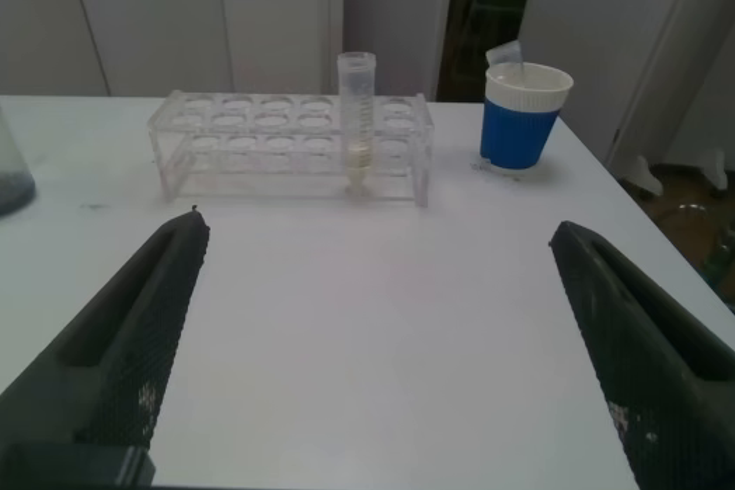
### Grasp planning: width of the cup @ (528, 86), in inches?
2.5

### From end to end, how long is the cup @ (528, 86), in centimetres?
10.0

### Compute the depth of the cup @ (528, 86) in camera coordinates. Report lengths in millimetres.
435

